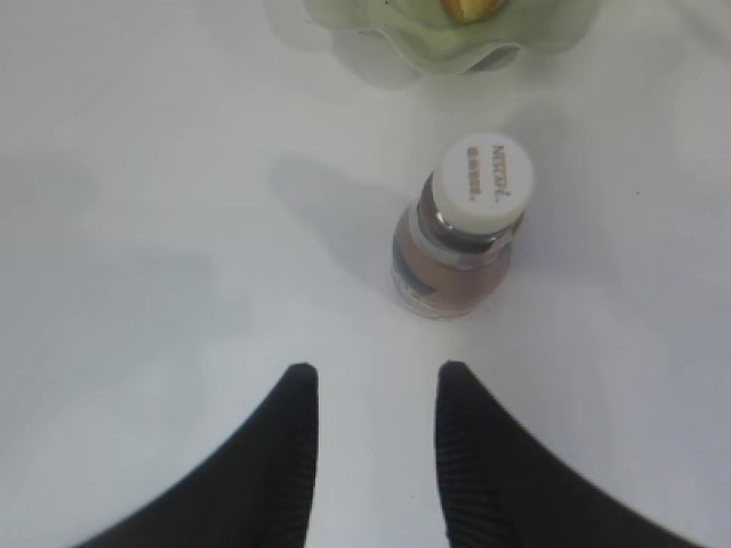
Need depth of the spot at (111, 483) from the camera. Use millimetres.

That's 320 mm.

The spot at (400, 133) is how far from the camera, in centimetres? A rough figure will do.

About 36 cm.

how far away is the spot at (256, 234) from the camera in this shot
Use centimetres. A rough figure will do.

It's 35 cm away.

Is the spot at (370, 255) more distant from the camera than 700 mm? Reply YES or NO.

NO.

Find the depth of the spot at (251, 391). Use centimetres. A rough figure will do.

I'd say 33 cm.

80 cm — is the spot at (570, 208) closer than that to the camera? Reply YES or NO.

YES.

